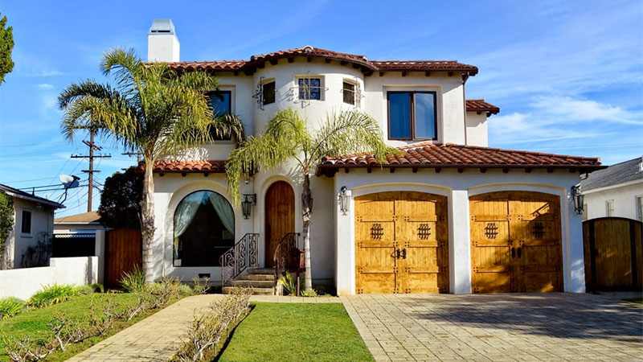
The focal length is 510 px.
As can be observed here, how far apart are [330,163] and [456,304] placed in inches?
192

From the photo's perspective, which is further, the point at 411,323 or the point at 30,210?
the point at 30,210

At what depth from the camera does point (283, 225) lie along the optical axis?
1647cm

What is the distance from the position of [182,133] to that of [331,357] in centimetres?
1006

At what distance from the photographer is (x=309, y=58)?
16.3 metres

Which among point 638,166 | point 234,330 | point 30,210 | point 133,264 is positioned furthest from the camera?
point 638,166

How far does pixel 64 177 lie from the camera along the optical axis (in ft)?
77.0

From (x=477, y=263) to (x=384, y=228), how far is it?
9.23 ft

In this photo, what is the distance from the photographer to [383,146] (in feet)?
46.1

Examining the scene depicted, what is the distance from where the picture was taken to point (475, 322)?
1009cm

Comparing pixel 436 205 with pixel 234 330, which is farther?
pixel 436 205

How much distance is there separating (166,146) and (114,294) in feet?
14.9

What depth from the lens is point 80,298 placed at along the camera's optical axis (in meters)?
14.3

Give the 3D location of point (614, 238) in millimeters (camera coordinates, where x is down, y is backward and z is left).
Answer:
(1709, -15258, -8712)

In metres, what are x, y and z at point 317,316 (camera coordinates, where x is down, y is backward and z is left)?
(2.82, -10.67, 0.09)

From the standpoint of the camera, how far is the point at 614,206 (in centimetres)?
2688

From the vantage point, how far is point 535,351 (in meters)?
7.64

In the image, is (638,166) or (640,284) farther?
(638,166)

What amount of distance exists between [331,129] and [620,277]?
956 cm

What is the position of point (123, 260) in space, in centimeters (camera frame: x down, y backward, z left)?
(264, -1712, 661)

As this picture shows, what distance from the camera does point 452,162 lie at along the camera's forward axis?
47.4 feet

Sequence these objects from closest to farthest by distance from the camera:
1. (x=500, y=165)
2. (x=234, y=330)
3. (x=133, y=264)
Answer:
(x=234, y=330) < (x=500, y=165) < (x=133, y=264)

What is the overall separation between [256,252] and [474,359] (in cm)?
990
